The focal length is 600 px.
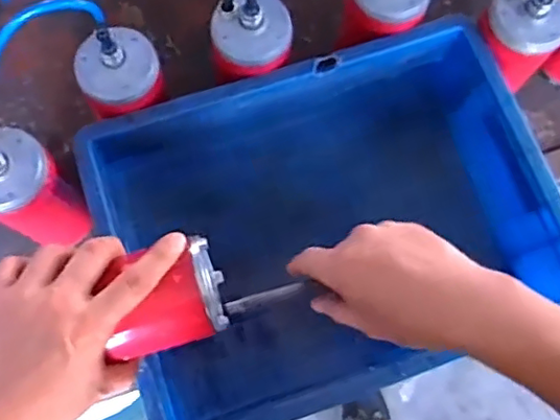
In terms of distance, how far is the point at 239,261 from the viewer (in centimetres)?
63.8

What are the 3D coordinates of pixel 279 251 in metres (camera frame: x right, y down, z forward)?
(-0.001, 0.043, 0.645)

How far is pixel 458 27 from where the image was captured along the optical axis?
58.0 cm

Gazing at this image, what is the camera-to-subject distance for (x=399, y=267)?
42.5cm

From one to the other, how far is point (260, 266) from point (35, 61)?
381 millimetres

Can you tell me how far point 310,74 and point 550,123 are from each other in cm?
33.5

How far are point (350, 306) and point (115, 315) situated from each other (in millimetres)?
168

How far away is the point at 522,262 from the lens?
2.036 ft

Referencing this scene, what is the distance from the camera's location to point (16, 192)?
0.501 m

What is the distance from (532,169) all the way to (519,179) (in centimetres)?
2.6

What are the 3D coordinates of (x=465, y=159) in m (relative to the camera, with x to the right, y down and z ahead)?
(0.192, -0.054, 0.637)

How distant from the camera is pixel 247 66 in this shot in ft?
1.838

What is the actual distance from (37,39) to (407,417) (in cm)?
113.3

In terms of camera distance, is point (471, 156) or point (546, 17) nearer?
point (546, 17)

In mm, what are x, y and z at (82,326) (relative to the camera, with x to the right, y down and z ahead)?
(-132, 77, 400)

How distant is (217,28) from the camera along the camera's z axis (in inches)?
21.46

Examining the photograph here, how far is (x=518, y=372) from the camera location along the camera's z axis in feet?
1.302

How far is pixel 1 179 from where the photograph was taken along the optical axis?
0.500 meters

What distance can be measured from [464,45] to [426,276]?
27.3 cm
